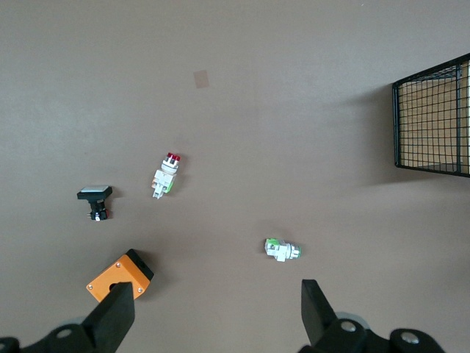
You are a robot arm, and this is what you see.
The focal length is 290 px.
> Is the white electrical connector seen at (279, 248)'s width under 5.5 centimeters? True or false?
true
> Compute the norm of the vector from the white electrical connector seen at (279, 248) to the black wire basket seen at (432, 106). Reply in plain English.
Approximately 37.8 centimeters.
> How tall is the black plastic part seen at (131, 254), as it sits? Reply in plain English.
It stands 2.1 centimeters high.
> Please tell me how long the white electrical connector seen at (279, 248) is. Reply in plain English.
It comes to about 6.6 centimeters.
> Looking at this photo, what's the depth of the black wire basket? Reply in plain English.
Approximately 50.9 centimeters.
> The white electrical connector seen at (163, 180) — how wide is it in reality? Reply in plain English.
I'd put it at 3.3 centimeters.
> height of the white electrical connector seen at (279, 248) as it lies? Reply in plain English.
Its top is 3.4 centimeters up.
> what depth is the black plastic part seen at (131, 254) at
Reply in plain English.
Around 53.3 centimeters.
